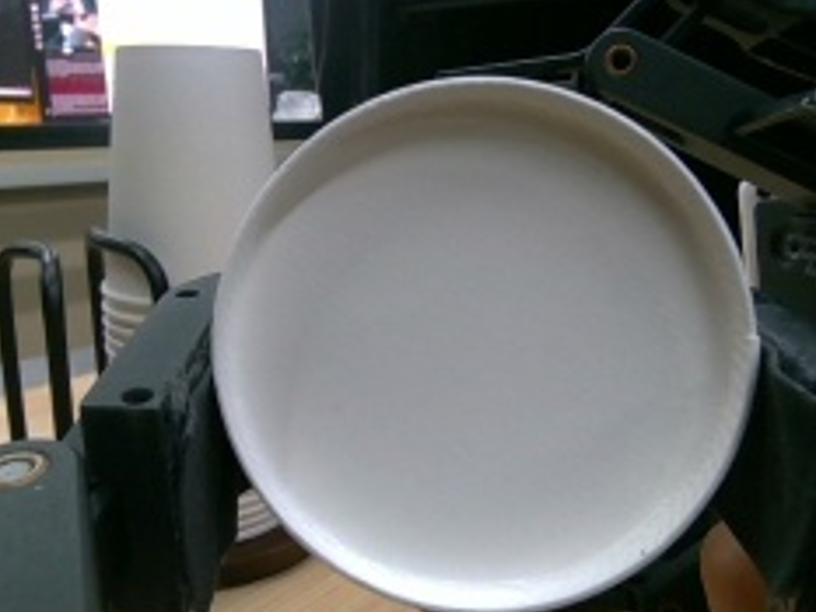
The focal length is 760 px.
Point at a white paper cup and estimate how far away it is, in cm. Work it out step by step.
Pixel: (485, 326)
Endpoints: (243, 225), (725, 466)
Apparent span = √((725 - 243)² + (466 - 225)²) = 539 px
Actual span ≈ 6.0 cm
Depth = focal length · actual span / apparent span = 760 · 6.0 / 539 = 8.5 cm
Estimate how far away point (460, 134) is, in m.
0.09
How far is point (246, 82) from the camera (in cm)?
27.4
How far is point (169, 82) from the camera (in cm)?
25.9
